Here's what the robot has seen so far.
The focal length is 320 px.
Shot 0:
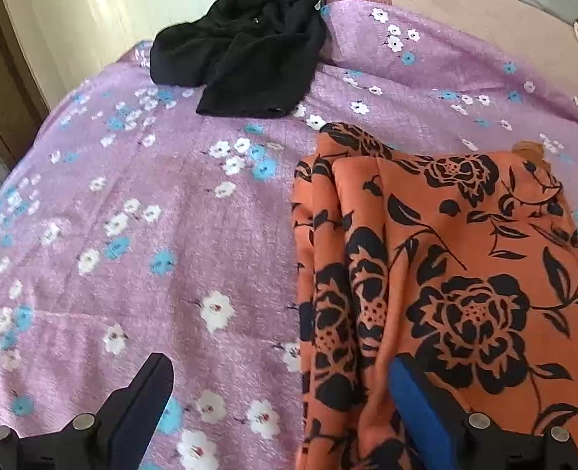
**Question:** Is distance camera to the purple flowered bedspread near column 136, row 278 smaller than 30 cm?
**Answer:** Yes.

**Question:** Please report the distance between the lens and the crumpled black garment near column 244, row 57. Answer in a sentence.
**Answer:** It's roughly 35.0 cm from the lens.

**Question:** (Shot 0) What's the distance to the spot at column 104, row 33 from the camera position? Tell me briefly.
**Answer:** Estimated at 61.8 cm.

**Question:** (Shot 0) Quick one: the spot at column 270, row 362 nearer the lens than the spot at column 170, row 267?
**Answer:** Yes.

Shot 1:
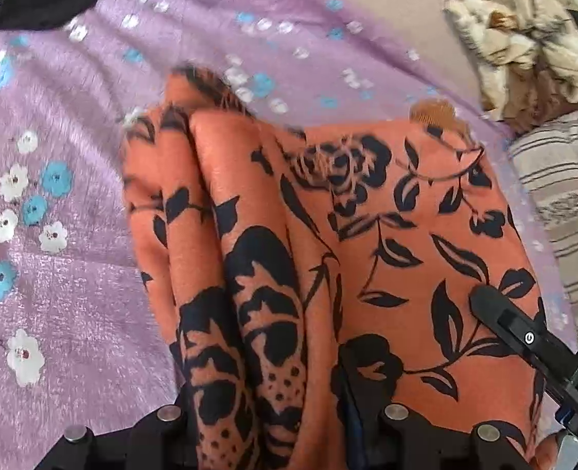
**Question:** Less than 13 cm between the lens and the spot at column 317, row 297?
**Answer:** Yes.

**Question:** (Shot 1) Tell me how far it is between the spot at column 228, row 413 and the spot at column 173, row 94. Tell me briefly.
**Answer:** Roughly 10.2 cm.

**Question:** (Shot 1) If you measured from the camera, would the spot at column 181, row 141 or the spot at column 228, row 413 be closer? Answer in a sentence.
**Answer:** The spot at column 228, row 413 is the nearer one.

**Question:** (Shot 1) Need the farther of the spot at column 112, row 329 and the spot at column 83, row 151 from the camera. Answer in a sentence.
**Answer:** The spot at column 83, row 151 is farther.

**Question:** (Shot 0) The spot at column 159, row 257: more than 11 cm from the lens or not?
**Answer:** Yes.

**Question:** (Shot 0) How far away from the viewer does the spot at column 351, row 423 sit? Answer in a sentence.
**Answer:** I'd say 11.2 cm.

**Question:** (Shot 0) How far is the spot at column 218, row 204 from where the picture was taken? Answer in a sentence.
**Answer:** The depth is 25.5 cm.

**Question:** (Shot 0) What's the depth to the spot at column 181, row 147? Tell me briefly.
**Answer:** 31.7 cm or so.

